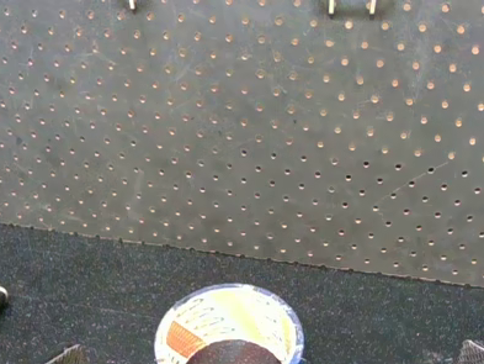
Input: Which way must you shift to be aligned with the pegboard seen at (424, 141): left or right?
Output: Right.
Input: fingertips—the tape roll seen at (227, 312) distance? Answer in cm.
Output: I estimate 17.8 cm.
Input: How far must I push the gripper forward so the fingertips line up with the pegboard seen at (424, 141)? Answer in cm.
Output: About 23.2 cm.
